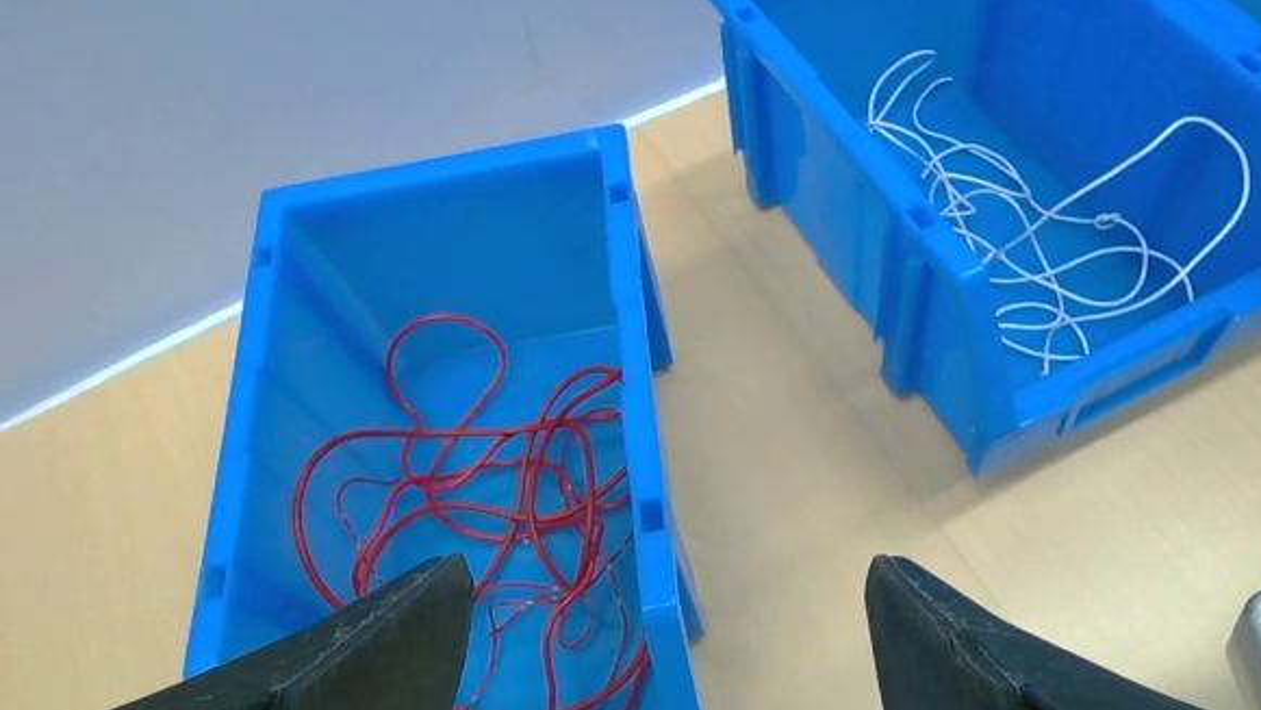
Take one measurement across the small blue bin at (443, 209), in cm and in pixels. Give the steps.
True size ≈ 14.9 cm
Edges: (212, 510), (662, 454)
Size in pixels = √((662 − 212)² + (510 − 454)²) = 453 px
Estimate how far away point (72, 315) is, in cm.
42.6
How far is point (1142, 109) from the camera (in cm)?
35.9
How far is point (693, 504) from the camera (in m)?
0.379
